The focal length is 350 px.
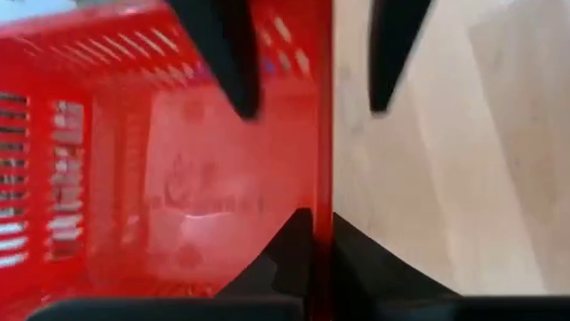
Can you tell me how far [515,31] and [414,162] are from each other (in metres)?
0.099

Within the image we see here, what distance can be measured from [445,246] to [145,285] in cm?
18.4

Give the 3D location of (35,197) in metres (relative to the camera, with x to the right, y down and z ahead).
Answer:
(-0.131, 0.019, 0.182)

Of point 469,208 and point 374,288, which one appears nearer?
point 374,288

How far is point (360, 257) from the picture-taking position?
0.237 ft

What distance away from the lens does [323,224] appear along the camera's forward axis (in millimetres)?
89

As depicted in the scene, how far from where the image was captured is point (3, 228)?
0.170 meters

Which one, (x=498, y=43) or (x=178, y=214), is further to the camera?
(x=498, y=43)

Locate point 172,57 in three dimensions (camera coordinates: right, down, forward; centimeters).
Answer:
(-5.2, -4.7, 16.1)

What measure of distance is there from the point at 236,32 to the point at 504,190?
0.612 feet

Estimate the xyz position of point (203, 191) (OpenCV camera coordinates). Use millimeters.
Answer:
(-41, 16, 175)

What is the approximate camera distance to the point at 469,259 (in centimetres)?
21.5

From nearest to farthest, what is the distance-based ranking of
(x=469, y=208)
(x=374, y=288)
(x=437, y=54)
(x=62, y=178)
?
(x=374, y=288), (x=62, y=178), (x=469, y=208), (x=437, y=54)

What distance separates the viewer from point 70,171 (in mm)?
195

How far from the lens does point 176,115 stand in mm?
185

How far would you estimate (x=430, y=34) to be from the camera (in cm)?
24.6

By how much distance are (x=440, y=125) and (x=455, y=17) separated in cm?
7.2

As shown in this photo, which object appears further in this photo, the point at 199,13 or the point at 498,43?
the point at 498,43

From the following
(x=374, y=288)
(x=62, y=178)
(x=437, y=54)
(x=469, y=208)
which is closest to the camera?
(x=374, y=288)

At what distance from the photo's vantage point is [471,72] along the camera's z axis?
22.2cm

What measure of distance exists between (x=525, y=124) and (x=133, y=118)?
0.220 metres

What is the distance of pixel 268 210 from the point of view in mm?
162

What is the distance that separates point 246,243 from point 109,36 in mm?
107
